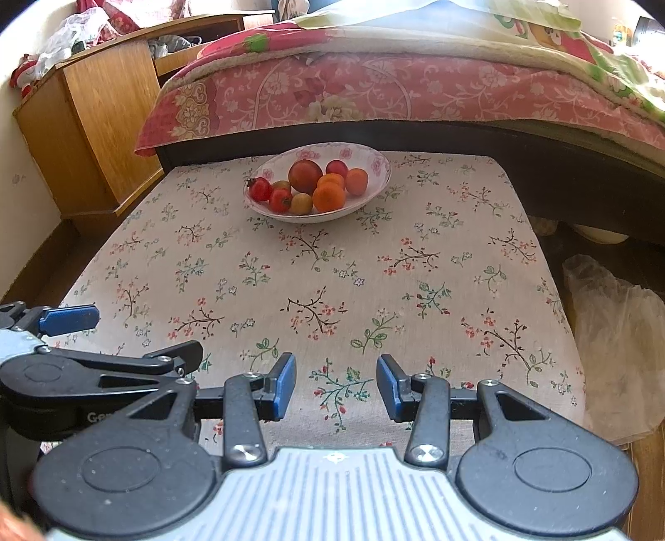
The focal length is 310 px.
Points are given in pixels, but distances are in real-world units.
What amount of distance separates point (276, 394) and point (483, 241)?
27.1 centimetres

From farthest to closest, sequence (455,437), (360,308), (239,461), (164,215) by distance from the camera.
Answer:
(164,215)
(360,308)
(455,437)
(239,461)

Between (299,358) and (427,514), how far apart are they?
0.661 ft

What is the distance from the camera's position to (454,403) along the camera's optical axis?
0.288ft

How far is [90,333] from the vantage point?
26.9 cm

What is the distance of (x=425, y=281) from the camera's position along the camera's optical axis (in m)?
0.27

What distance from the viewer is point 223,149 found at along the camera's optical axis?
0.48 meters

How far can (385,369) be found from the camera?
116 millimetres

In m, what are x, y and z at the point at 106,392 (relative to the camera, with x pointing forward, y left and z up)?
(0.086, 0.084, -0.038)

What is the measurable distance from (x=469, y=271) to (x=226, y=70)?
48.5 centimetres

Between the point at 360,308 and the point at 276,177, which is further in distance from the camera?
the point at 276,177

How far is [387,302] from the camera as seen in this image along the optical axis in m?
0.26

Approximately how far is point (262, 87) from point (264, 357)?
0.41 meters

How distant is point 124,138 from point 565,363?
1088 mm

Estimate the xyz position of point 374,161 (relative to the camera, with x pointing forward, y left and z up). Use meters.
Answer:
(0.372, -0.050, 0.163)

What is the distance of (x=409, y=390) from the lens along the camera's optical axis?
9.9cm

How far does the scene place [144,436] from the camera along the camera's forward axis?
5.4 cm

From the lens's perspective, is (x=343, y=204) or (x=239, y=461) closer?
(x=239, y=461)

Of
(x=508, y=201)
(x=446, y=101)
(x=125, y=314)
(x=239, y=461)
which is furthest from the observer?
(x=446, y=101)

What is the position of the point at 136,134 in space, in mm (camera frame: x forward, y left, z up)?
(730, 621, 481)

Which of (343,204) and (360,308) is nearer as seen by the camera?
(360,308)

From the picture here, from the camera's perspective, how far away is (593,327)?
428mm

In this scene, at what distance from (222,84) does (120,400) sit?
1.694ft
